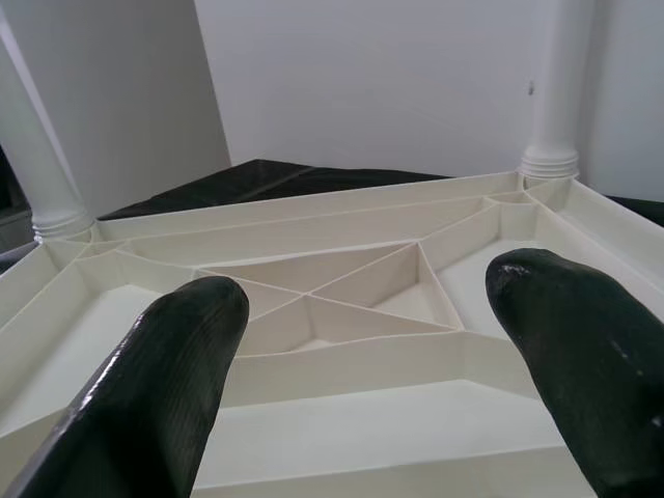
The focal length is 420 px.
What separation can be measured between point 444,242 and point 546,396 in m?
0.247

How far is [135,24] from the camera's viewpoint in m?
0.813

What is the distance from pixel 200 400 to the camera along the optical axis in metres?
0.073

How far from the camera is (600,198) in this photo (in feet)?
1.225

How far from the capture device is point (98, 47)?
808 millimetres

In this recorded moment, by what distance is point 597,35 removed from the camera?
388 millimetres

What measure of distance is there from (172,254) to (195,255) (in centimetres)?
2.1

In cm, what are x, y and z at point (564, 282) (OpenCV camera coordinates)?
(4.2, 0.7, 7.5)

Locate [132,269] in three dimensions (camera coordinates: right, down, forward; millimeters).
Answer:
(-179, 23, 373)

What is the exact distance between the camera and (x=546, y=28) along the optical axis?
1.235 feet

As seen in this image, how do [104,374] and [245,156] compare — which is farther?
[245,156]

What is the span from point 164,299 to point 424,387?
0.588 feet

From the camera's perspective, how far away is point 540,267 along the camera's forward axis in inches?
3.30

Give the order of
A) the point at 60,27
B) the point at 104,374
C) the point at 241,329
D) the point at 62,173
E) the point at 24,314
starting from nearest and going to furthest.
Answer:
the point at 104,374 → the point at 241,329 → the point at 24,314 → the point at 62,173 → the point at 60,27

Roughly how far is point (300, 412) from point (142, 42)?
850mm

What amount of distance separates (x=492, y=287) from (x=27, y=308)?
33.6 centimetres

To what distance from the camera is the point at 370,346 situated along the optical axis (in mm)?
215

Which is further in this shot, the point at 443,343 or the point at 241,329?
the point at 443,343

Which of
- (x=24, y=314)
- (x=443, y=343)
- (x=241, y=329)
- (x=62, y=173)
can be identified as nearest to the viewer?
(x=241, y=329)

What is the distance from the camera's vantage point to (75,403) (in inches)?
2.34

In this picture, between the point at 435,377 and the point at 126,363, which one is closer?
the point at 126,363

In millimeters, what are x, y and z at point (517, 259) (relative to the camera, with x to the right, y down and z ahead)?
(40, 3, 92)

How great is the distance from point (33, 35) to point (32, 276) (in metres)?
0.632
